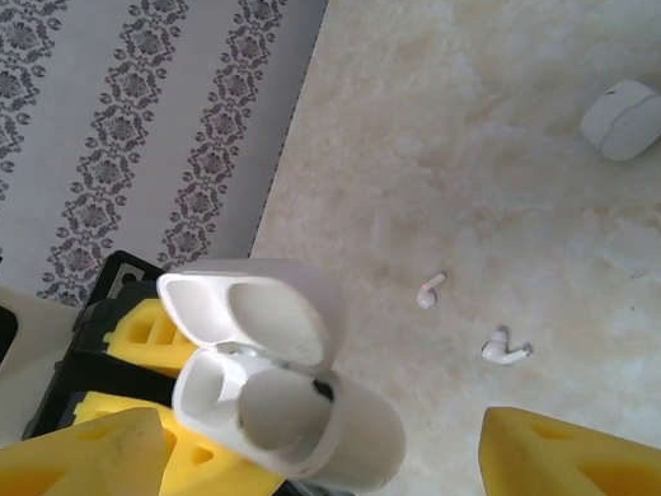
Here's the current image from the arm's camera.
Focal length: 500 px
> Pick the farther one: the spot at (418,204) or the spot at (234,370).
spot at (418,204)
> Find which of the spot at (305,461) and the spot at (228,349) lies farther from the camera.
spot at (228,349)
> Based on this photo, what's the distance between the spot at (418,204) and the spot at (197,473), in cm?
38.2
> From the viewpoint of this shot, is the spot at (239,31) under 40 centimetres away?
No.
